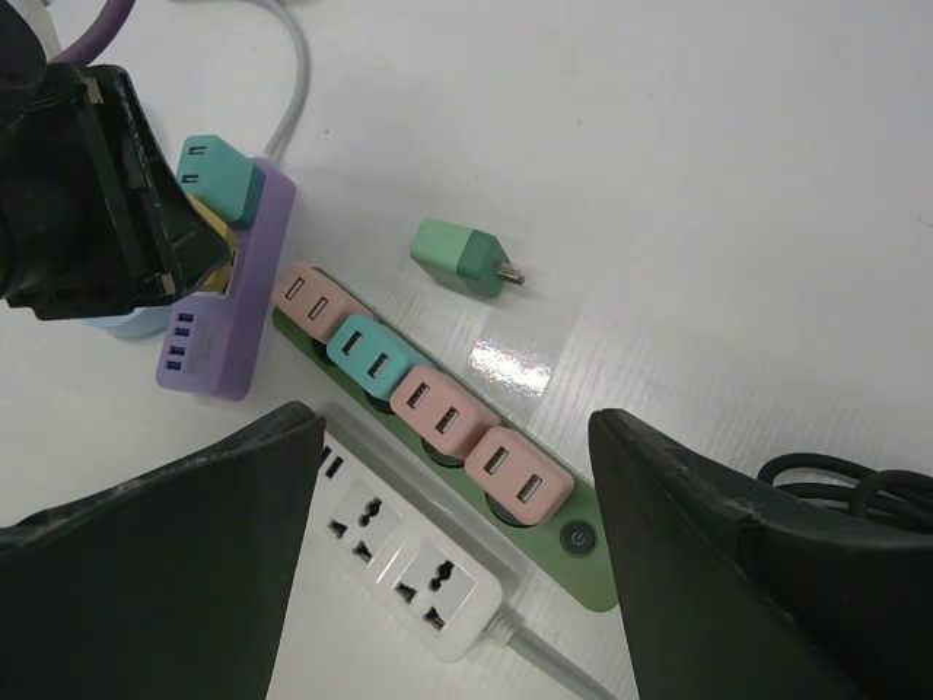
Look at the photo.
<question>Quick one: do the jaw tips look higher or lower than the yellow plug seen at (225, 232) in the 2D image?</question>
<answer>Lower.</answer>
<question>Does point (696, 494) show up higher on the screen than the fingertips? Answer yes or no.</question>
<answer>No.</answer>
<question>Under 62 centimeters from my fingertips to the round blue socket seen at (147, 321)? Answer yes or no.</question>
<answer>Yes.</answer>
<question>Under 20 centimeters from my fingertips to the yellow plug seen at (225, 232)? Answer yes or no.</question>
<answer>No.</answer>
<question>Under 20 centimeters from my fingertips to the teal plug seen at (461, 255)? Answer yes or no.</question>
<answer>Yes.</answer>
